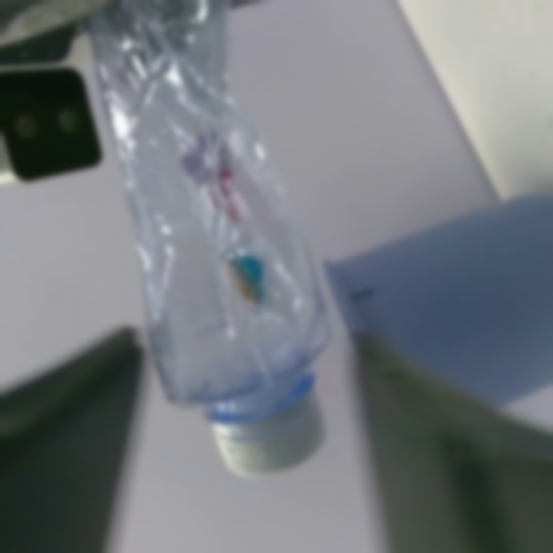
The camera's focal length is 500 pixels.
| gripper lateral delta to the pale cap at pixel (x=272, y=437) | 0.8 cm to the right. |
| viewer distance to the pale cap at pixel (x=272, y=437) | 13.1 cm. |
